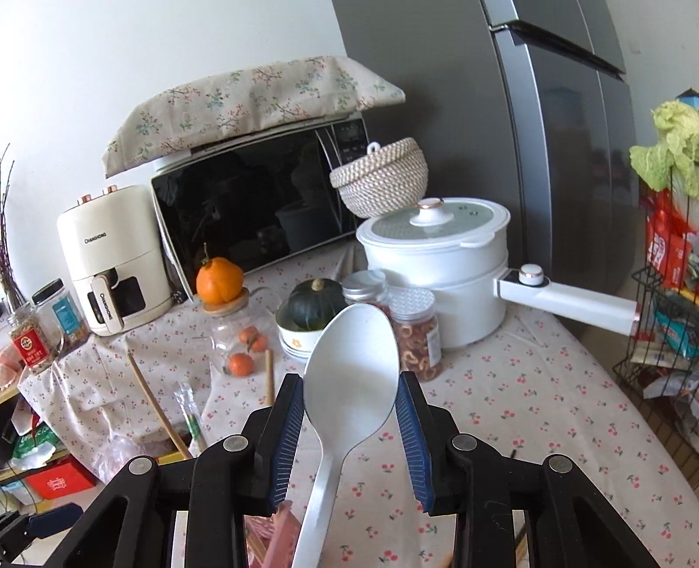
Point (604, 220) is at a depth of 702 millimetres.
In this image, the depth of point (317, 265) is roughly 734 millimetres.
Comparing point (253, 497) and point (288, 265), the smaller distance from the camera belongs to point (253, 497).
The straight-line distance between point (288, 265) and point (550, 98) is 658 millimetres.
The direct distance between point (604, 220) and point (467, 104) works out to 532 millimetres.
